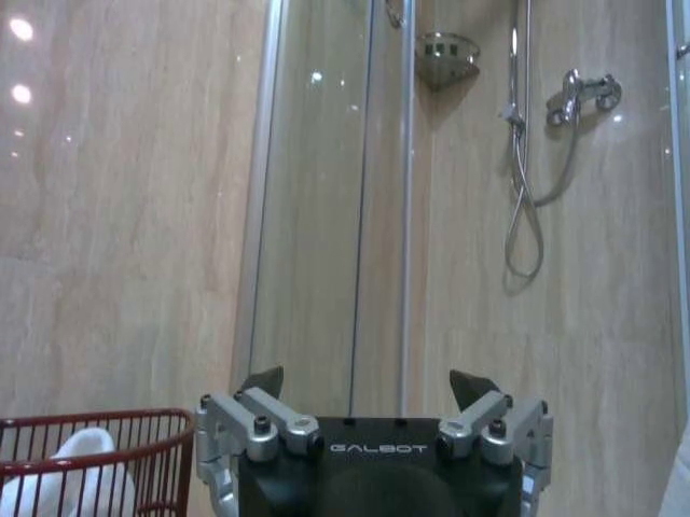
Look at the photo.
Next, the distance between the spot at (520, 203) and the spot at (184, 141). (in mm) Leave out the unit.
1092
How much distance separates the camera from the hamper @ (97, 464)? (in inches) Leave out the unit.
17.9
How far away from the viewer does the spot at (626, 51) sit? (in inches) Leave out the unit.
42.8
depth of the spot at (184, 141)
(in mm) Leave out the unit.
811
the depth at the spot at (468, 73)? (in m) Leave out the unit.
1.456
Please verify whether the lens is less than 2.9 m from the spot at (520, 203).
Yes.
